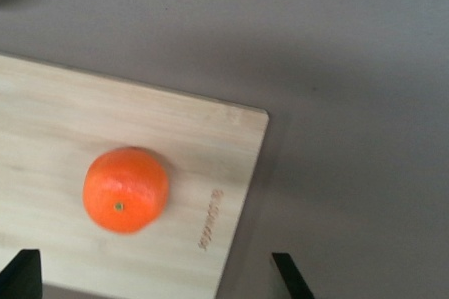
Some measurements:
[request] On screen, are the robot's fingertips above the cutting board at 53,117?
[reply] No
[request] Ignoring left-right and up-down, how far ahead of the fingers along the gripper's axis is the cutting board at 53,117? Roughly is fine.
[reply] 8 inches
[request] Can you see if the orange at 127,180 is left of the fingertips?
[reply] Yes
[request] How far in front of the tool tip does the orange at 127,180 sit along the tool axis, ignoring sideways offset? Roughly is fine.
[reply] 6 inches
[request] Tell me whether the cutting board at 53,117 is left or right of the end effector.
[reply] Left
